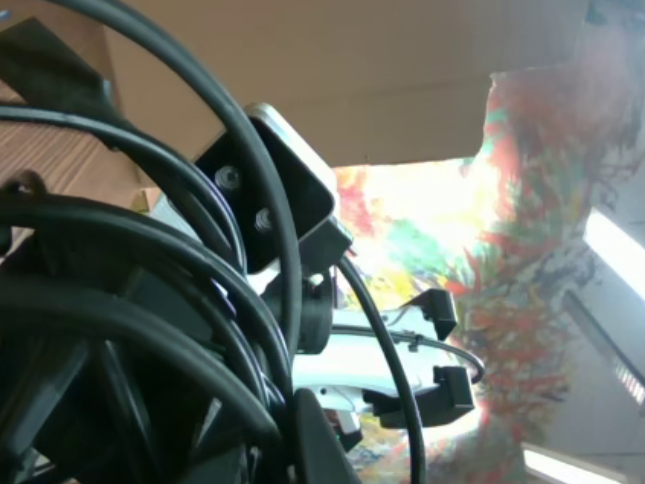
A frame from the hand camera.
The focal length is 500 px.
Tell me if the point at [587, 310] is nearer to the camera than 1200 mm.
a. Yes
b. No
b
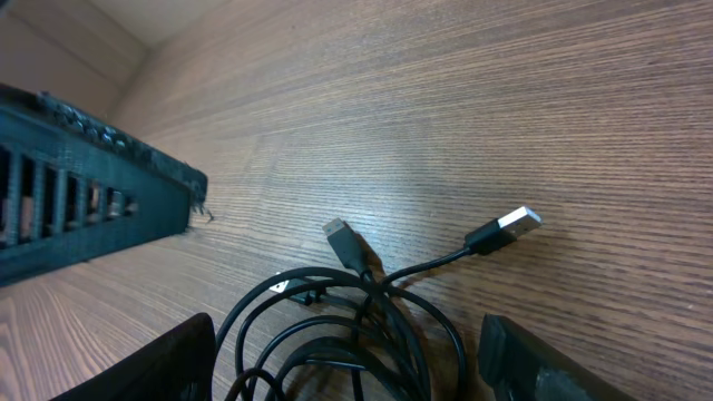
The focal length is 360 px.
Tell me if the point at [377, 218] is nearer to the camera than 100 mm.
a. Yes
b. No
b
